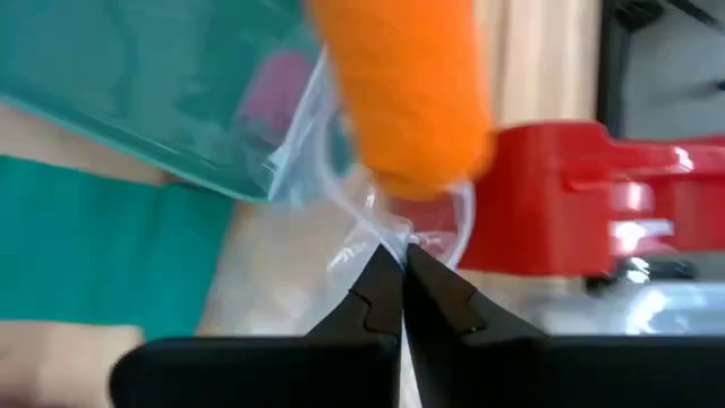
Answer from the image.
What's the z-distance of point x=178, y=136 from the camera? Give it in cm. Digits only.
26.1
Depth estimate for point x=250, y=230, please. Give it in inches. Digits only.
11.2
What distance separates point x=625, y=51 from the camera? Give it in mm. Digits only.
454
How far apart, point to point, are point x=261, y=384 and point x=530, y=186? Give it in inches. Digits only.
7.4
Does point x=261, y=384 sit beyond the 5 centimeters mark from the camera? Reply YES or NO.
NO
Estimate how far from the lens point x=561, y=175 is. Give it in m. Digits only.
0.188
